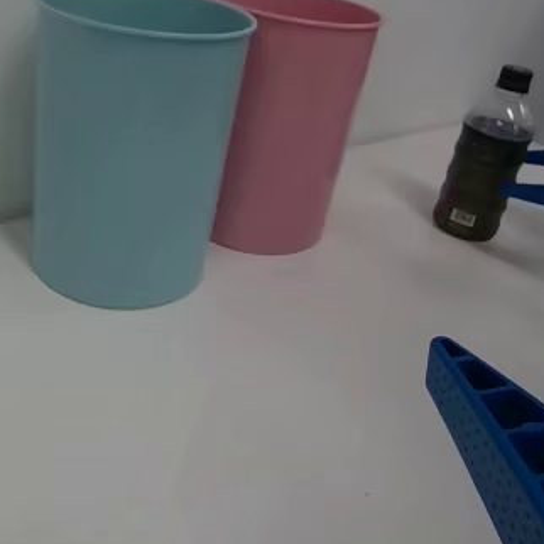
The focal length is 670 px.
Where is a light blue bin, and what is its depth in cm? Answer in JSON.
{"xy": [134, 117], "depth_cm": 42.5}
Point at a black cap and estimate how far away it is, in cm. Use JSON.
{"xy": [517, 80], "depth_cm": 66.3}
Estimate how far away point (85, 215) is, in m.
0.463
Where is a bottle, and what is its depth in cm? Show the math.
Position in the image: (494, 141)
Edge pixels: (462, 236), (518, 68)
Size in pixels = sqrt((518 - 462)^2 + (236 - 68)^2) = 177 px
Physical size ≈ 18.0 cm
Depth = focal length * physical size / size in pixels = 670 * 18.0 / 177 = 68.1 cm
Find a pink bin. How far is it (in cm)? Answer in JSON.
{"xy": [303, 80], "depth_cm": 53.2}
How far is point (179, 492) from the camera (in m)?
0.351
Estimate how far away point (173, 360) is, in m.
0.447
